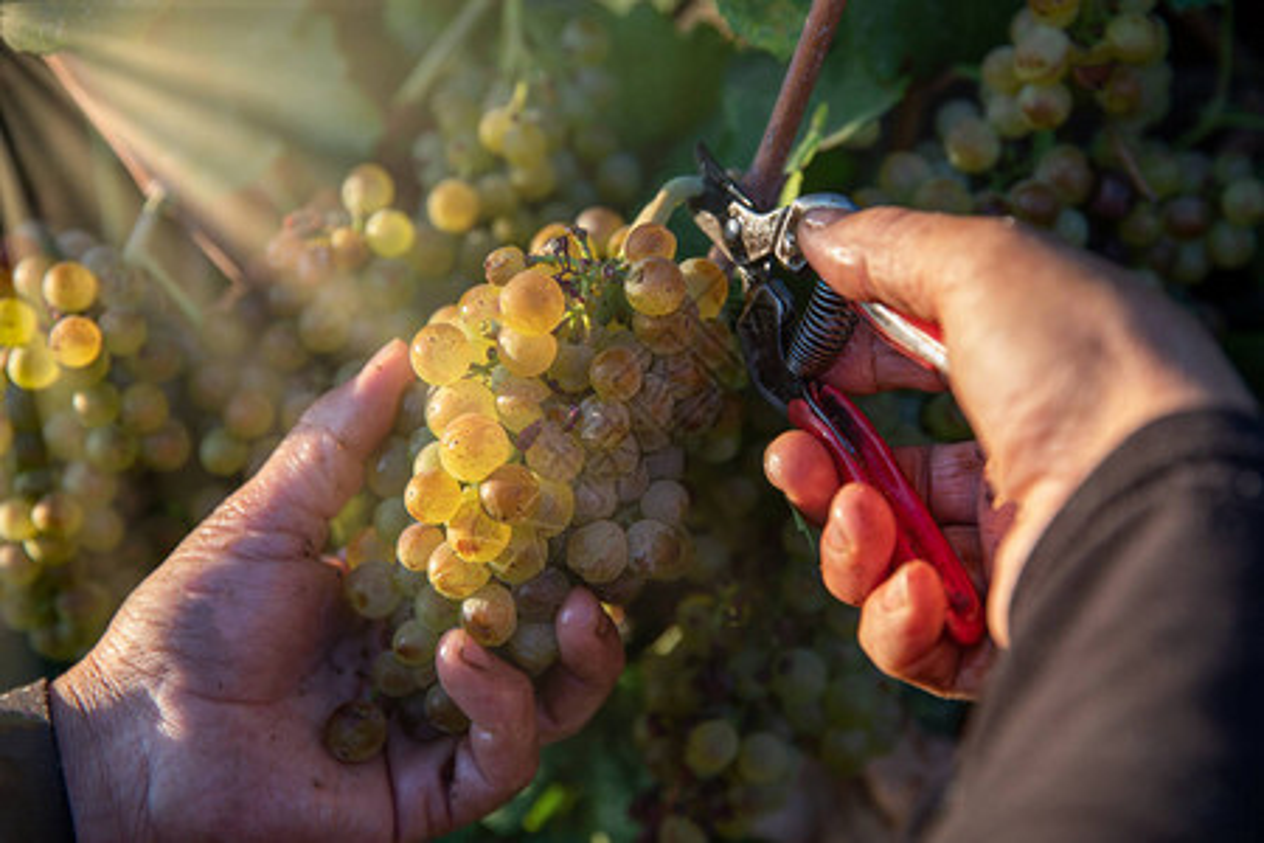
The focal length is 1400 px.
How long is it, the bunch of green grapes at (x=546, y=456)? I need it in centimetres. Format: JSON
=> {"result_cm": 18.1}
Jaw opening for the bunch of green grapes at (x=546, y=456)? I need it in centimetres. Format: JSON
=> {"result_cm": 9.8}
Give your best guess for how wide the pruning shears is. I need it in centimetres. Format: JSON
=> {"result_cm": 5.1}
